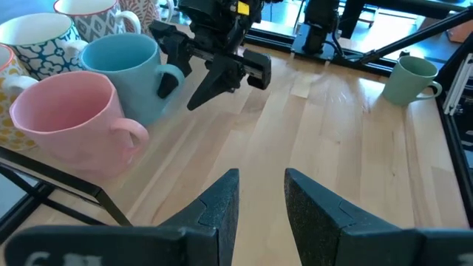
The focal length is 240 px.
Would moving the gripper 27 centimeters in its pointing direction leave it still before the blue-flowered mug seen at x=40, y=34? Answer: no
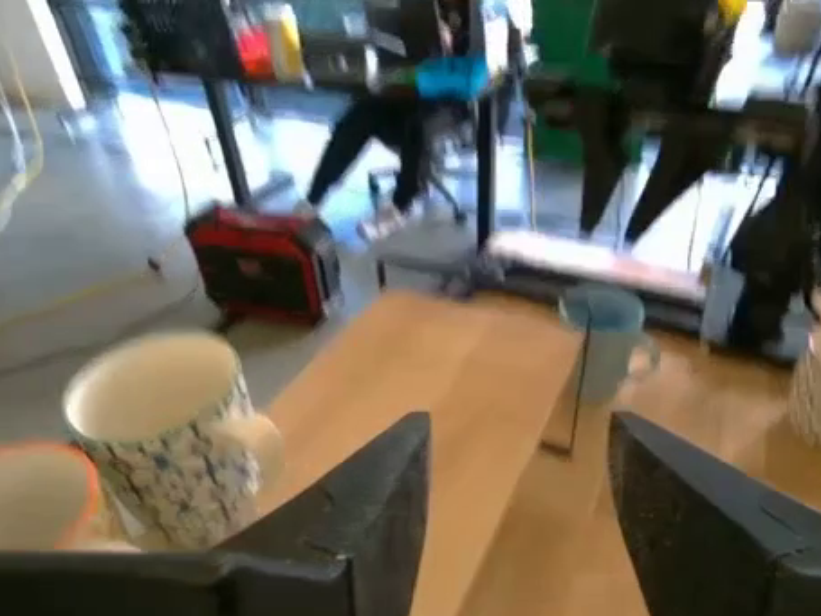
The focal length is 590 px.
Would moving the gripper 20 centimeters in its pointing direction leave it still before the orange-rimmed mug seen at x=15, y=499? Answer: no
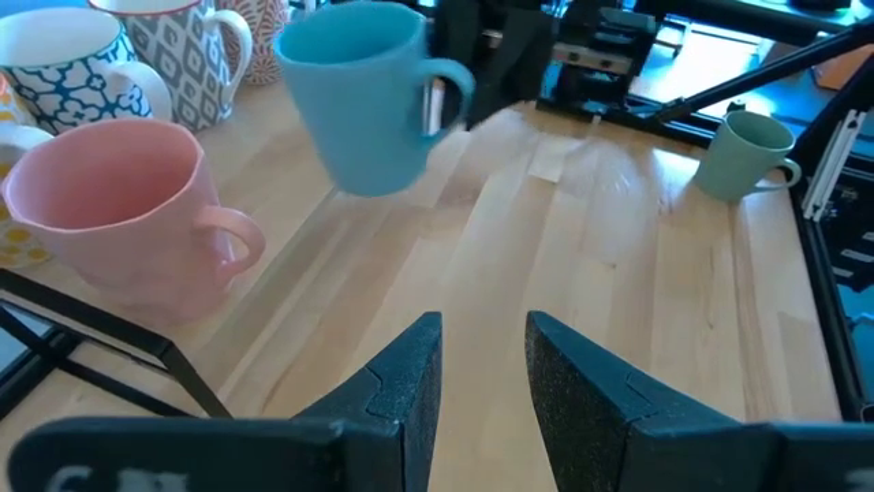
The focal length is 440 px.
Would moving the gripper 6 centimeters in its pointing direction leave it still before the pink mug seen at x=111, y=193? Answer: yes
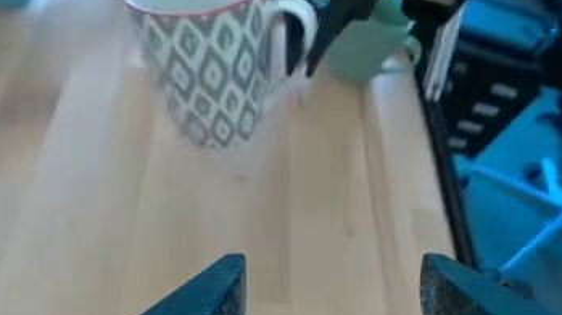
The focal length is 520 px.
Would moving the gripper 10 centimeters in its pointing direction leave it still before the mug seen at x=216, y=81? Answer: yes
